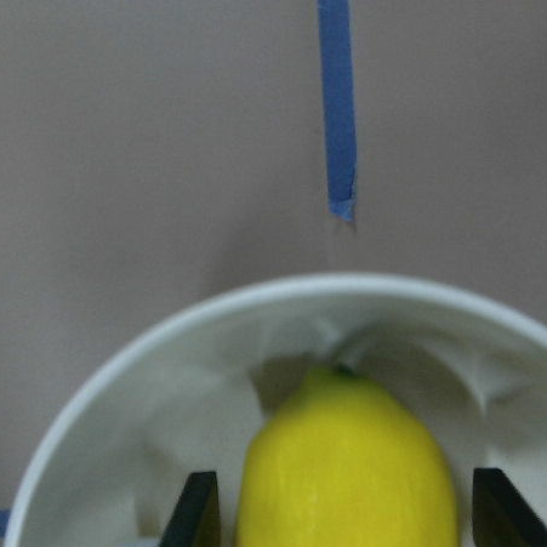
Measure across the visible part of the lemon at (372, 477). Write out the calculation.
Actual size ~ 5.4 cm
Opposite edges: (243, 477), (451, 477)
Size in pixels = 451 - 243 = 208 px
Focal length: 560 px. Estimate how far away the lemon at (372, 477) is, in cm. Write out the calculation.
Depth = focal length * actual size / size in pixels = 560 * 5.4 / 208 = 14.5 cm
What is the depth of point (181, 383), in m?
0.160
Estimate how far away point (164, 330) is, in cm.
13.3
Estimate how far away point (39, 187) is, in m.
0.190
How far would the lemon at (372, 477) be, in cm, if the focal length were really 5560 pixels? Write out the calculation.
Depth = focal length * actual size / size in pixels = 5560 * 5.4 / 208 = 144.3 cm
